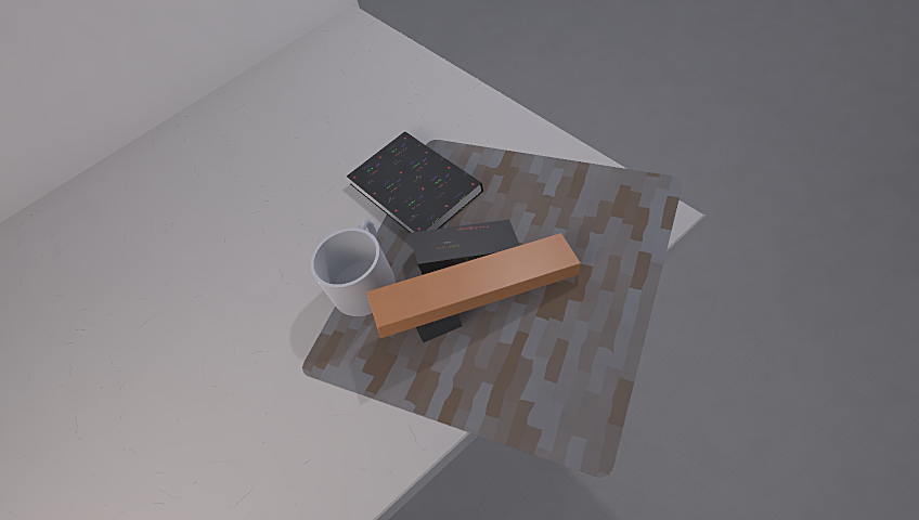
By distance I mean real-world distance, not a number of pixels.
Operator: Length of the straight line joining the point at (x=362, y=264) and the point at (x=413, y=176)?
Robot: 15.5 cm.
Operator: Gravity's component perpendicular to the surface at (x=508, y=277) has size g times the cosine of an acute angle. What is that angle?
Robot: 10°.
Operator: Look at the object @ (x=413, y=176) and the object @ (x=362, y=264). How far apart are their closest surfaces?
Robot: 3.9 cm.
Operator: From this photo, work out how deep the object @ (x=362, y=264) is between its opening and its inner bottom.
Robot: 6.7 cm.
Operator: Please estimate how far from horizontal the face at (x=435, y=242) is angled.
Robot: 16°.
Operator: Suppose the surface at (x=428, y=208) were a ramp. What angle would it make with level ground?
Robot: 0°.
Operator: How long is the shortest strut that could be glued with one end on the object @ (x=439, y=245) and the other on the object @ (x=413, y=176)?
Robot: 0.6 cm.
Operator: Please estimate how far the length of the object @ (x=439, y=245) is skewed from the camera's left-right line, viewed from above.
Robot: 14°.
